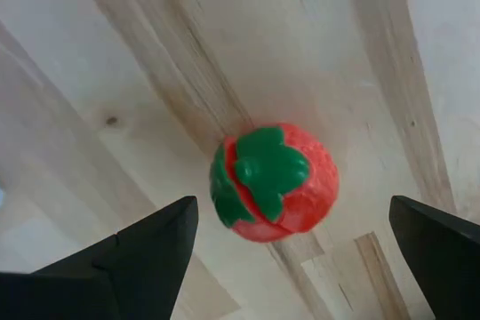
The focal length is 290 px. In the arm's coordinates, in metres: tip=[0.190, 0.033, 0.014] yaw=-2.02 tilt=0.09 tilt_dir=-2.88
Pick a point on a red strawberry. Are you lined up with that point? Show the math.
Red strawberry: pixel (274, 182)
Where the gripper would land: (302, 208)
Offset right in the image ~ -0.011 m
Offset up in the image ~ 0.017 m
Image right, in the arm's axes = (cos(yaw), sin(yaw)) = (cos(-2.02), sin(-2.02)) = (-0.434, -0.901)
Image up, in the arm's axes = (-sin(yaw), cos(yaw)) = (0.901, -0.434)
Move = offset right * image right + offset up * image up = -0.011 * (-0.434, -0.901) + 0.017 * (0.901, -0.434) = (0.020, 0.003) m
New position = tip + move = (0.190, 0.033) + (0.020, 0.003) = (0.210, 0.036) m
Length of the move = sqrt(0.020**2 + 0.003**2) = 0.02022 m
Lined up (within 0.02 m)? 0.02022 >= 0.02, so no
